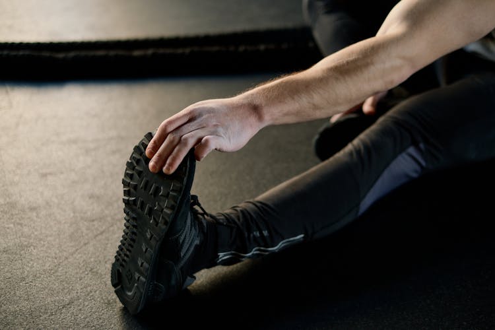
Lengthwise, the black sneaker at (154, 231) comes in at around 0.28 metres.
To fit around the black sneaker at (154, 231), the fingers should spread 0.12 metres.
